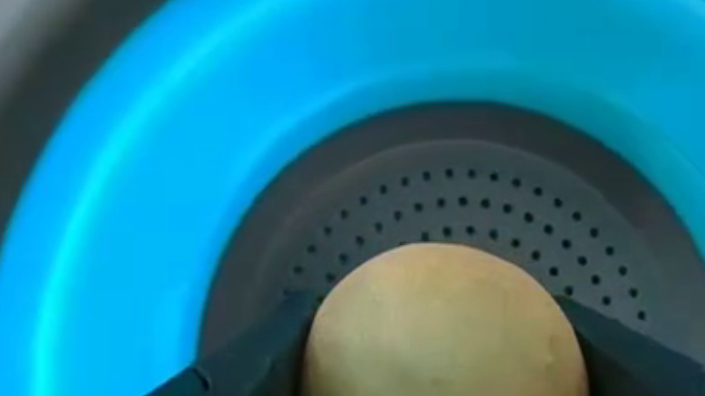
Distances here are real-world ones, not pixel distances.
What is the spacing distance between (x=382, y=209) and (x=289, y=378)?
0.086 m

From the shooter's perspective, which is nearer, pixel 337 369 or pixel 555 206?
pixel 337 369

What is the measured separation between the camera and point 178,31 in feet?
0.367

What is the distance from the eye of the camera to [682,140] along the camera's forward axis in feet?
0.465

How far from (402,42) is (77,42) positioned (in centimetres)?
7.2

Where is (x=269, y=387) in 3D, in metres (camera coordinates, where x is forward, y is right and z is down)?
(0.074, -0.010, 0.024)

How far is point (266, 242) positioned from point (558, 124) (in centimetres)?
8.7

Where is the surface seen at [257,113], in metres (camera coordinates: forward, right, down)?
(0.135, -0.021, -0.019)

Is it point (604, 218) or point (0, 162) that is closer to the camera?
point (0, 162)

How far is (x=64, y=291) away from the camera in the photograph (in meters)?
0.104

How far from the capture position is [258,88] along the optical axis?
131 millimetres

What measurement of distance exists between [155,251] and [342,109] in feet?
0.192

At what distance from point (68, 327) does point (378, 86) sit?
0.089 metres

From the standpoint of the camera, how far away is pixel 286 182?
0.158m

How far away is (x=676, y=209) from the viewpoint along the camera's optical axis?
0.505 ft

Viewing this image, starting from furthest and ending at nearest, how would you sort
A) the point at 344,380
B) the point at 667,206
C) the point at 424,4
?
the point at 667,206, the point at 424,4, the point at 344,380

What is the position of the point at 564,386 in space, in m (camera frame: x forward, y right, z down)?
(0.080, 0.030, 0.026)

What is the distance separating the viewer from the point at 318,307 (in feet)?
0.304

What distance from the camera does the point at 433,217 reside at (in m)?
0.165

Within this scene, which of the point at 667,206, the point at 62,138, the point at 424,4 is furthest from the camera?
the point at 667,206

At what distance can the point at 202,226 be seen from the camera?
13.6 centimetres

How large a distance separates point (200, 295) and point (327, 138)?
5.3 cm

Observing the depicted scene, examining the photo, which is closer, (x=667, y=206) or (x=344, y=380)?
(x=344, y=380)
